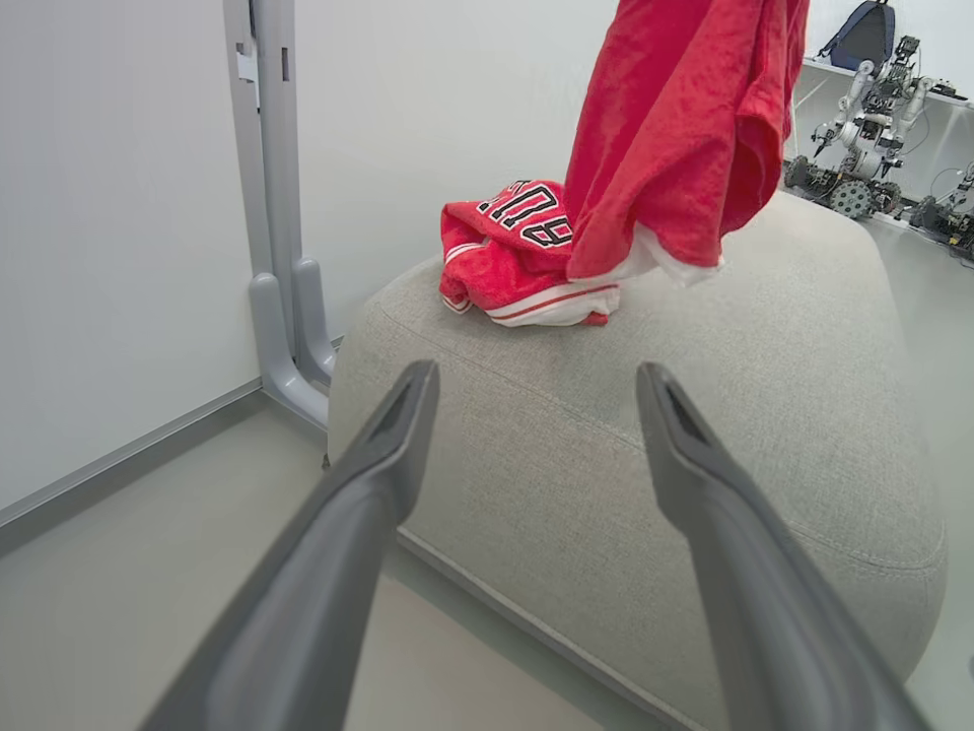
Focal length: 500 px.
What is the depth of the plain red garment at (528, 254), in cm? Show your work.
Physical size: about 12.8 cm
Opposite edges: (527, 181), (530, 324)
Apparent size = sqrt((530 - 527)^2 + (324 - 181)^2) = 143 px
Distance from the camera = focal length * physical size / apparent size = 500 * 12.8 / 143 = 44.8 cm
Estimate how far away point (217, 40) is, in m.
0.488
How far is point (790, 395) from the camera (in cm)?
41.9
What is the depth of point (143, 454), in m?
0.649
